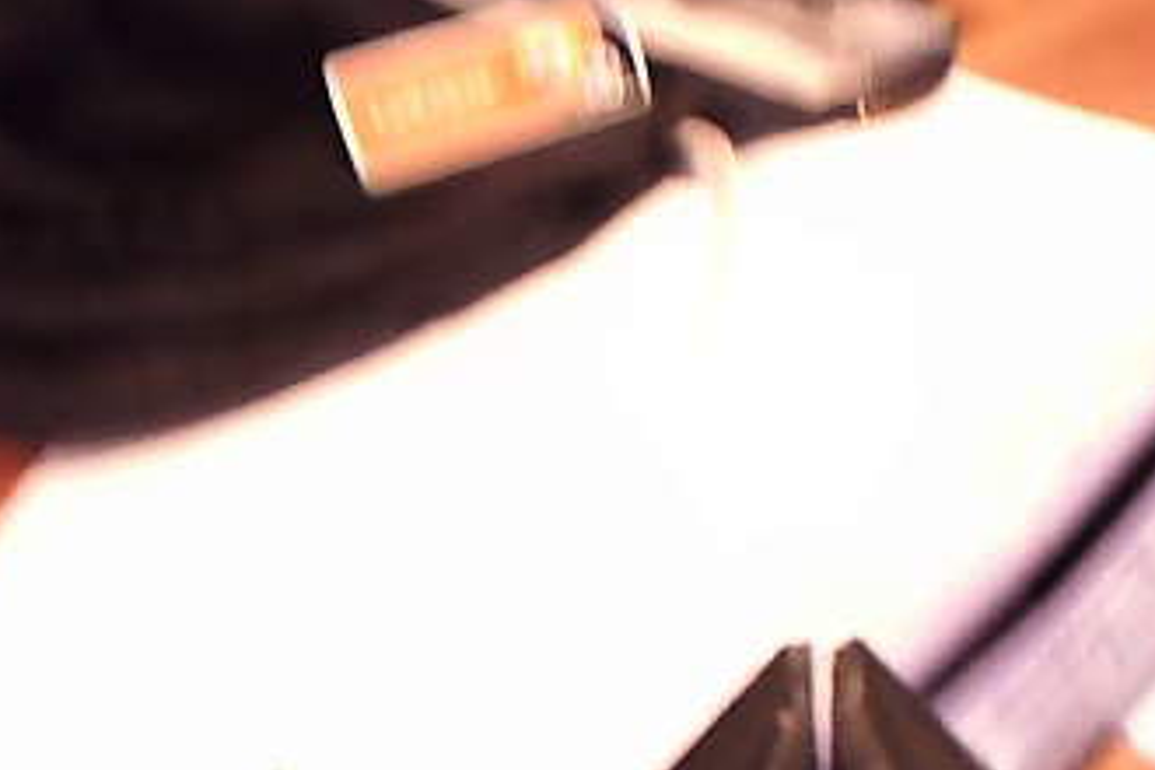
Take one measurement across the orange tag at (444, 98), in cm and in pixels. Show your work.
Real span ≈ 10.0 cm
Edges: (340, 128), (636, 44)
Apparent span = sqrt((636 - 340)^2 + (128 - 44)^2) = 308 px
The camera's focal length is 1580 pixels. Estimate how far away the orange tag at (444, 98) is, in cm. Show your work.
Depth = focal length * real span / apparent span = 1580 * 10.0 / 308 = 51.3 cm
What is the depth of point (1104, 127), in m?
0.519
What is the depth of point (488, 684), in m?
0.366
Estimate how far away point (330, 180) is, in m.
0.485
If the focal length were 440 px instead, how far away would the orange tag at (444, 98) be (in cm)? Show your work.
Depth = focal length * real span / apparent span = 440 * 10.0 / 308 = 14.3 cm
